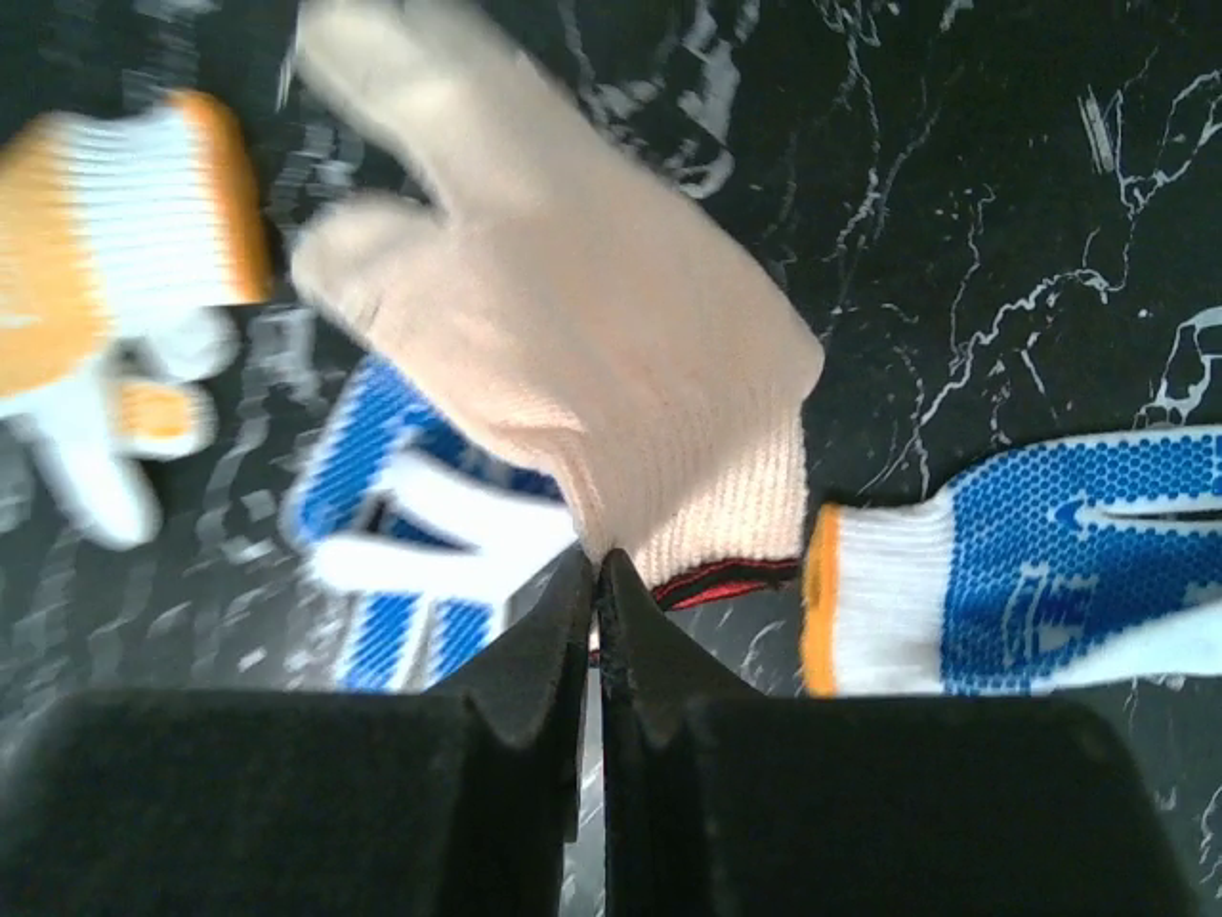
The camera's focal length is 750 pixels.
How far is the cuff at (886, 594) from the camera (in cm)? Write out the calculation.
True size ~ 5.1 cm
Endpoints: (804, 594), (944, 594)
Apparent size = 944 - 804 = 140 px
Distance = focal length * true size / apparent size = 750 * 5.1 / 140 = 27.3 cm
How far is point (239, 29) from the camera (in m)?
0.269
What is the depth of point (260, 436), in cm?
29.7
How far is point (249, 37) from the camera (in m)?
0.269
